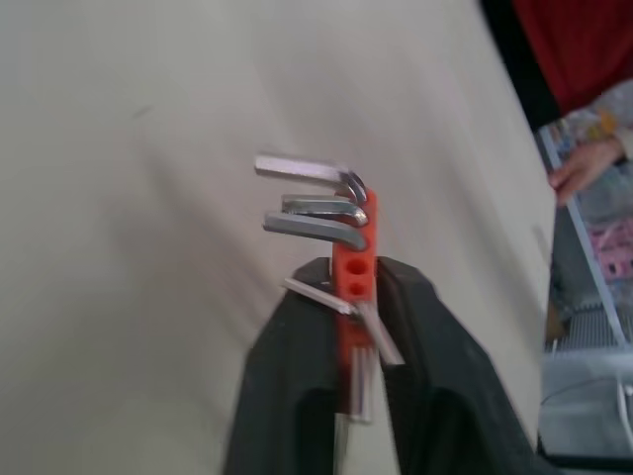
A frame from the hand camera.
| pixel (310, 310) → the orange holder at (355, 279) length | 11 millimeters. |
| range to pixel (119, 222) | 102 millimeters. |
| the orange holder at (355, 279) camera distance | 78 millimeters. |
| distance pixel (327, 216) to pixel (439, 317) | 29 millimeters. |
